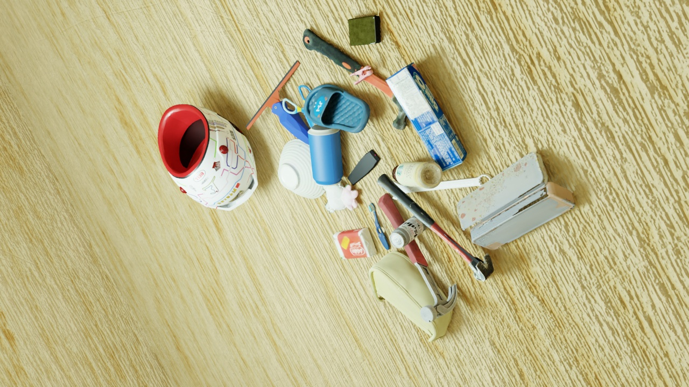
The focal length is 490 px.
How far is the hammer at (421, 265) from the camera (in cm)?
117.9
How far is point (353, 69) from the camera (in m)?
1.106
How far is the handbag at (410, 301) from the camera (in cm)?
124.6
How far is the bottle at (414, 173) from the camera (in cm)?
107.3
